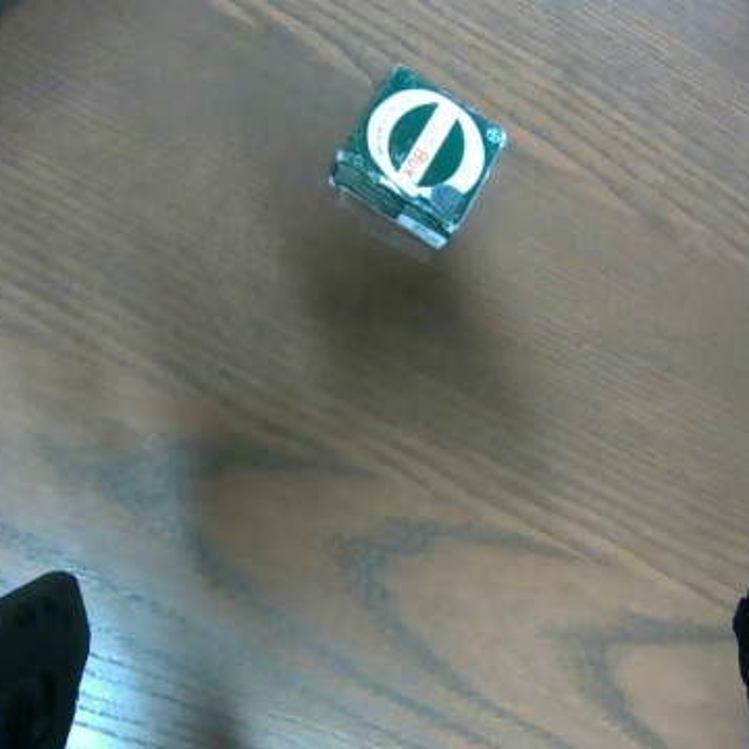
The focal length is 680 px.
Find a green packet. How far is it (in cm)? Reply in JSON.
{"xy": [417, 155], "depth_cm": 30.5}
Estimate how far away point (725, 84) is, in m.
0.411
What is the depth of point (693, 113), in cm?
39.7
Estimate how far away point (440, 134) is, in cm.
31.0
